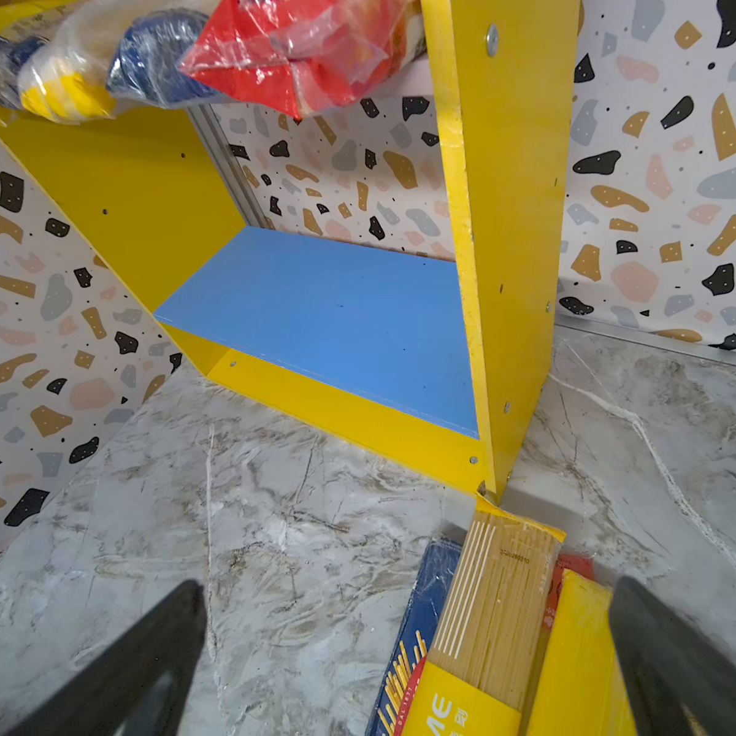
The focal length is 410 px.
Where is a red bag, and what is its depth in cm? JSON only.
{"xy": [301, 57], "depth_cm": 13.3}
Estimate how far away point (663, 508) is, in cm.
42.7
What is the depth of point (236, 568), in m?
0.480
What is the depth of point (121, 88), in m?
0.197
